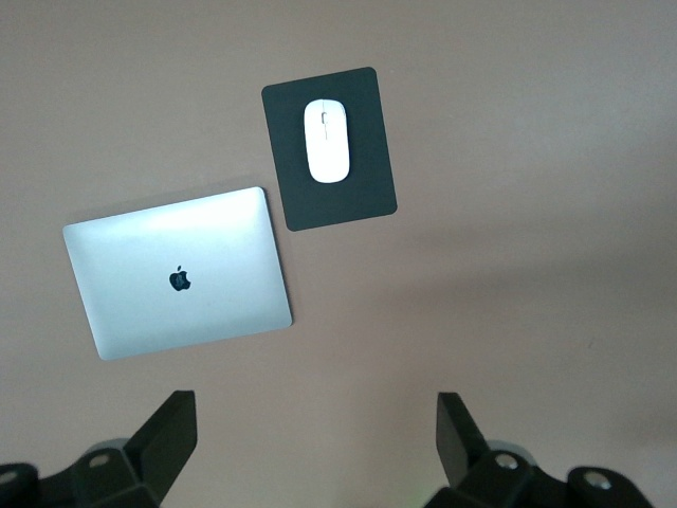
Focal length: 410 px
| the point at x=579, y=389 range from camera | 0.638 metres |
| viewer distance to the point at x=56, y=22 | 0.560 metres |
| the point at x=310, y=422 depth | 0.643 metres |
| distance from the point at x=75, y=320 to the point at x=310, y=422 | 0.392 metres |
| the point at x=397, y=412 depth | 0.641 metres |
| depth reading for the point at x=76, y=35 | 0.563 metres |
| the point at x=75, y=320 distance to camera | 0.618 metres |
